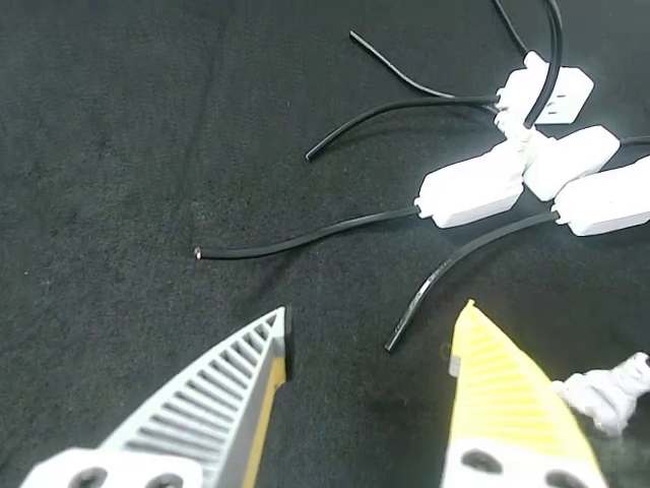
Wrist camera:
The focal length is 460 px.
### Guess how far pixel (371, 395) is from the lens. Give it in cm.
~20.8 cm

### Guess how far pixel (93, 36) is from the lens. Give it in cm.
~30.7 cm

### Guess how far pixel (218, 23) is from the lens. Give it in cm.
~32.2 cm

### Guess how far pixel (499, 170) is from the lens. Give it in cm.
~24.1 cm

